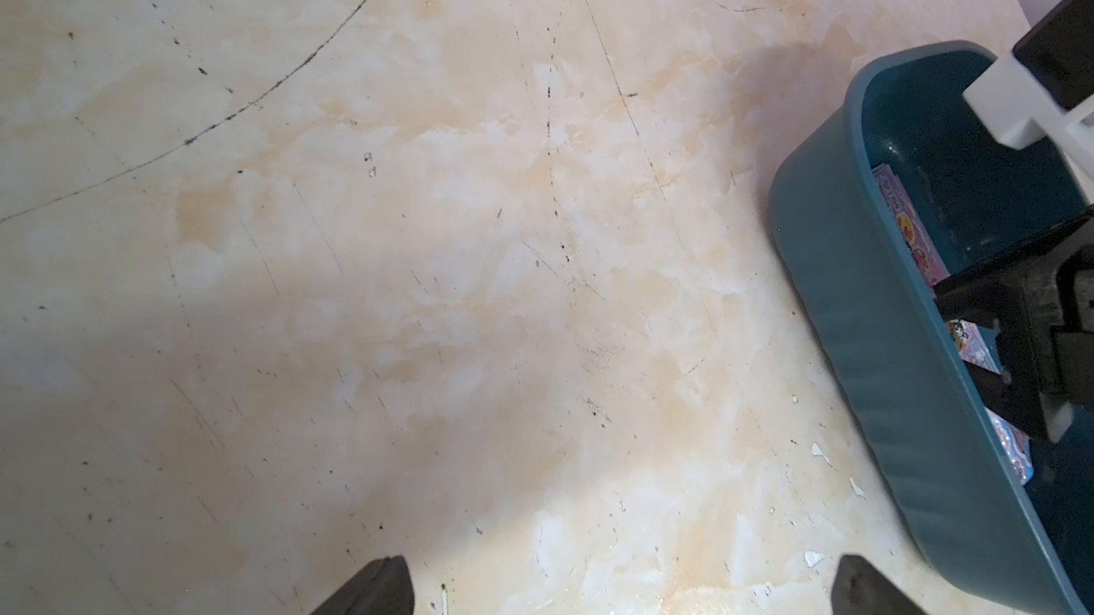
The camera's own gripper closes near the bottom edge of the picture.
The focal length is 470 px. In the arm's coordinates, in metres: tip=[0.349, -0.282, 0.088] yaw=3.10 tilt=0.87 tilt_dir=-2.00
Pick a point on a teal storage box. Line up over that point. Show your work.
Teal storage box: pixel (1083, 545)
Going straight down, the gripper lands at: (523, 545)
Gap right in the picture: about 0.276 m
Gap up in the picture: about -0.012 m
Picture right, in the arm's axes = (cos(yaw), sin(yaw)) = (cos(3.10), sin(3.10)) = (-0.999, 0.042)
Picture up, in the arm's axes = (-sin(yaw), cos(yaw)) = (-0.042, -0.999)
Move = gap right * picture right + gap up * picture up = 0.276 * (-0.999, 0.042) + (-0.012) * (-0.042, -0.999) = (-0.275, 0.024) m
Target = tip + move = (0.349, -0.282) + (-0.275, 0.024) = (0.074, -0.258) m
Length of the move = sqrt((-0.275)^2 + 0.024^2) = 0.276 m
Already lined up (within 0.02 m)? 0.276 >= 0.02, so no
